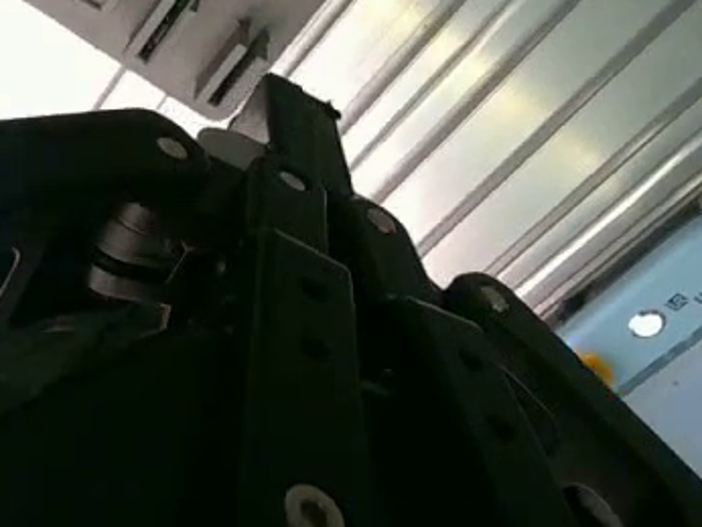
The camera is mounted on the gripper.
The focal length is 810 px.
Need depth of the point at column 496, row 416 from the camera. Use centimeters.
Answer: 9.4 cm
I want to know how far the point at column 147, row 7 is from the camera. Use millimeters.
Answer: 329 mm
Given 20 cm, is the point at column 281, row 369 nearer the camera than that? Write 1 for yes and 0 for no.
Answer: 1
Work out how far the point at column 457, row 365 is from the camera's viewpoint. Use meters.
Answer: 0.099 m
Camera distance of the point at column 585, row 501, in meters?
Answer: 0.109 m
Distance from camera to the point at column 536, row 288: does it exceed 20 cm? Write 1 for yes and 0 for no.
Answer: 1
